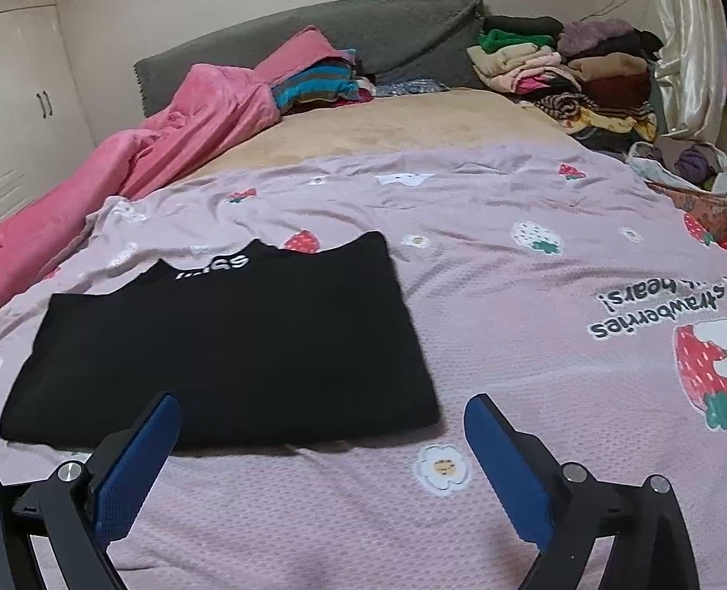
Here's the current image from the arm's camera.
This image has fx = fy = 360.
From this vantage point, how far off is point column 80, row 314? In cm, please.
33.8 centimetres or so.
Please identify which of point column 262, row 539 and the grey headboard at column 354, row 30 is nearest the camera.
Looks like point column 262, row 539.
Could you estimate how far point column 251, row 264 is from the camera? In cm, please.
37.9 centimetres.
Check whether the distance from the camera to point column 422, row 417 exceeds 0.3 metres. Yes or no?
No.
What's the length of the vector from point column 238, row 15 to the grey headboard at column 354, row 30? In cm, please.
About 77.3 centimetres, straight-line.
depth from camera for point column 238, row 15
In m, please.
The camera is 1.588 metres from point column 238, row 15.
